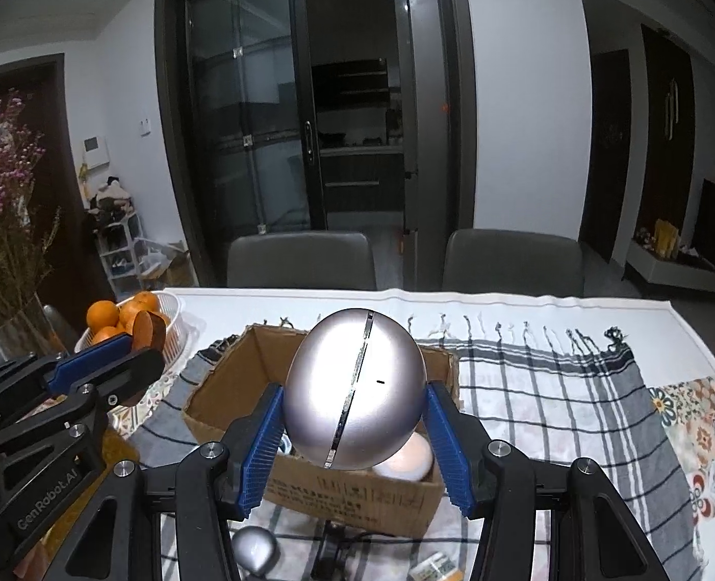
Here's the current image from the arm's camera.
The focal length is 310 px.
How far back from the lens is pixel (286,137)? Answer in meters. Return JSON.
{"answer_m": 1.39}
I'd like the distance from the camera to pixel (90,276). Answer in meters. Return JSON.
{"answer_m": 1.39}
Has pixel (416,231) got more than 1 metre of space between it and the camera? Return JSON.
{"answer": true}
Find which of pixel (324,472) and pixel (118,127) lies farther from the camera. Return JSON.
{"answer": "pixel (118,127)"}
